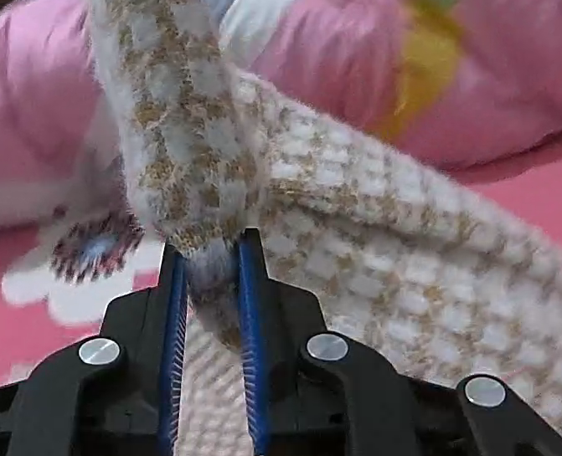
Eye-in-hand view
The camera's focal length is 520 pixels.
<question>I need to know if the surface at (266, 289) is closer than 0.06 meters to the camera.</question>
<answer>No</answer>
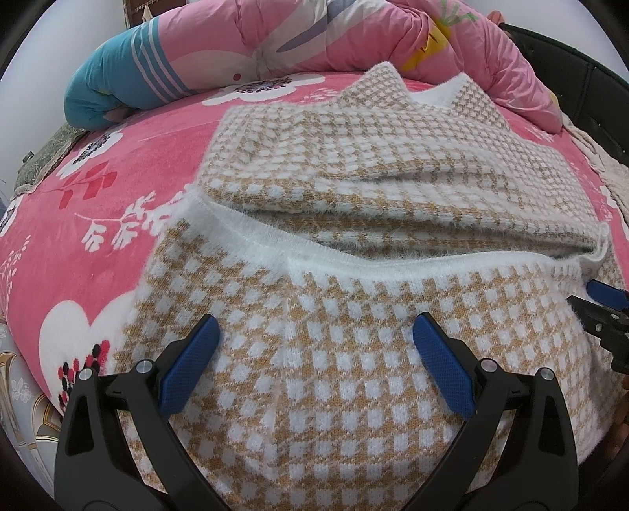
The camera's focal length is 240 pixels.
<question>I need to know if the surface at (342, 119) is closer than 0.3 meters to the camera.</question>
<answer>Yes</answer>
